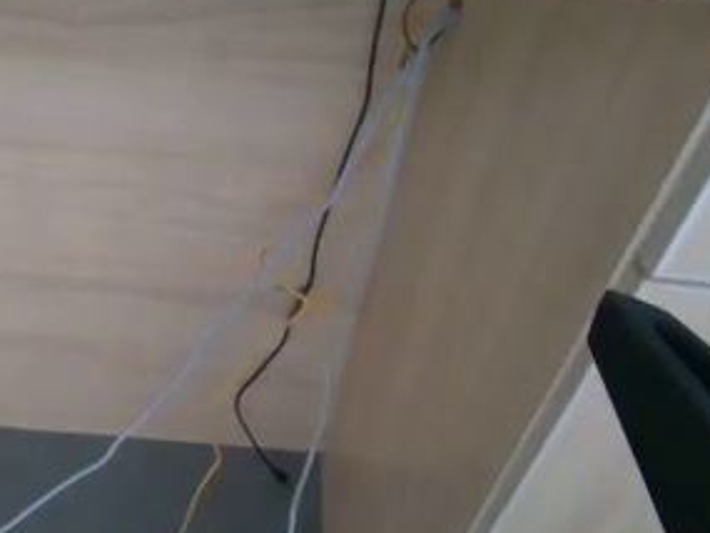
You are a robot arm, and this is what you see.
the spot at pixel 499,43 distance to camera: 67.8 cm.
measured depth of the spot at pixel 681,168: 39.8 cm.
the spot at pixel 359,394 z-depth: 103.3 cm.
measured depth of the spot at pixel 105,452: 122.6 cm.
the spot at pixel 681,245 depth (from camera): 39.4 cm.
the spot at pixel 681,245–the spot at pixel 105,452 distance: 102.0 cm.
